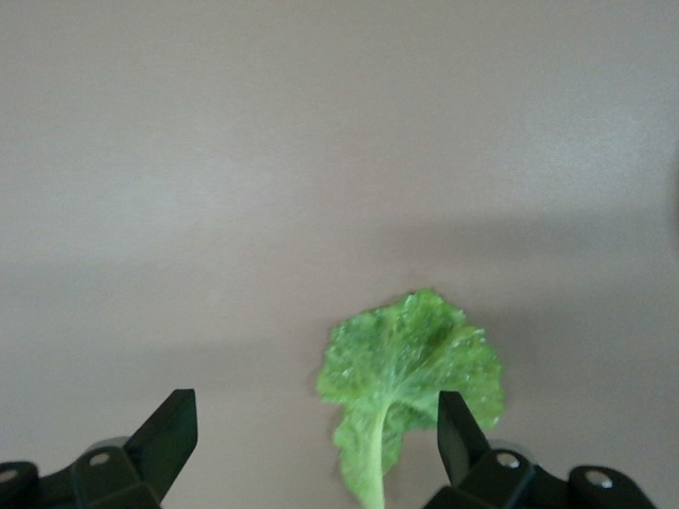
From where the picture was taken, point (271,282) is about 312 millimetres away.
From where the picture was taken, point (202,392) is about 324 millimetres away.
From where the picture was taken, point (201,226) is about 308 millimetres away.
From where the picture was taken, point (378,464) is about 308 millimetres away.
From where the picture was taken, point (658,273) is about 302 millimetres away.
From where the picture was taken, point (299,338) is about 317 millimetres away.
